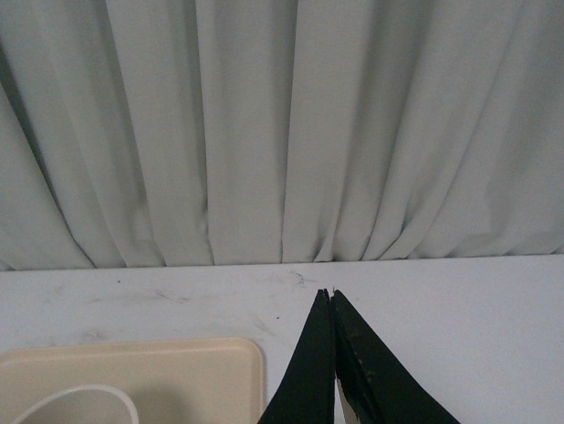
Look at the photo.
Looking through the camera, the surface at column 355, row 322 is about 8.2 centimetres away.
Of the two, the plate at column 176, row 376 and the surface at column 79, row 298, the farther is the surface at column 79, row 298.
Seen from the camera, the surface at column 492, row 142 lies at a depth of 42.2 centimetres.
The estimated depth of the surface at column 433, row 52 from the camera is 35.1 centimetres.
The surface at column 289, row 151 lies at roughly 41.4 centimetres from the camera.
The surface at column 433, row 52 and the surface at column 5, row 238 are 57.1 centimetres apart.
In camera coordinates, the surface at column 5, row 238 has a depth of 48.8 centimetres.
